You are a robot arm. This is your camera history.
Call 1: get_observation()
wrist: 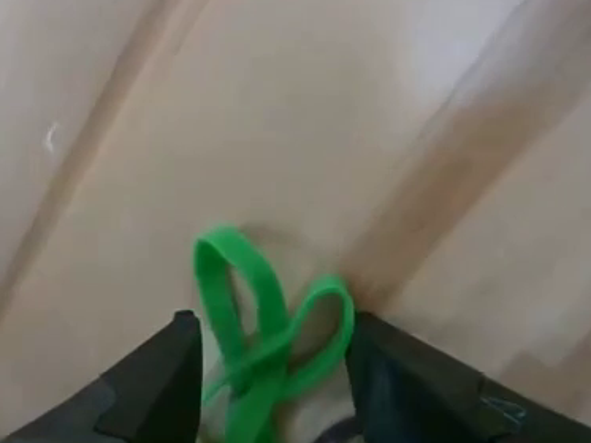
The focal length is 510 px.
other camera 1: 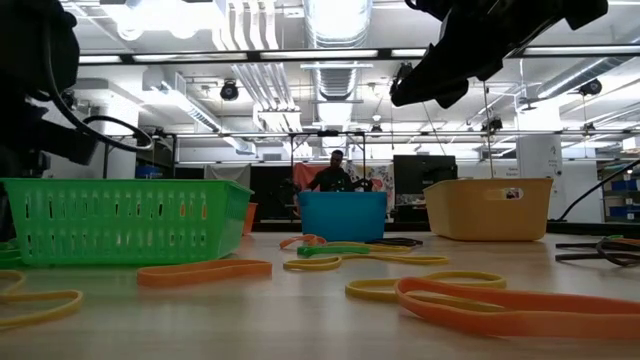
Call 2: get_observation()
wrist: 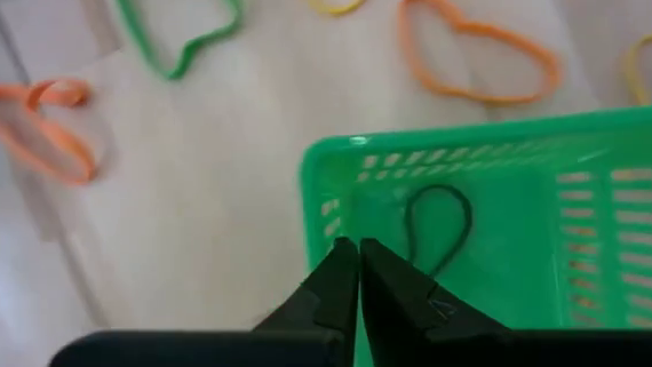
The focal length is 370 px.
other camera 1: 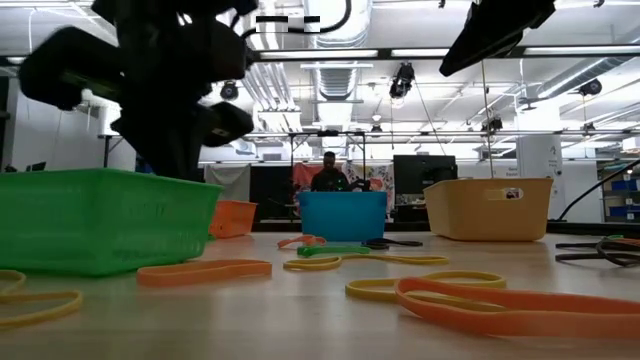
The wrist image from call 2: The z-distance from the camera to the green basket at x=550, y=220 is 15.7 centimetres.
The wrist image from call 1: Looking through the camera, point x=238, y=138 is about 10.3 centimetres away.
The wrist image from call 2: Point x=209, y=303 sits 15.8 centimetres from the camera.
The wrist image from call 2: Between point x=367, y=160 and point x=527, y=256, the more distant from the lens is point x=527, y=256.
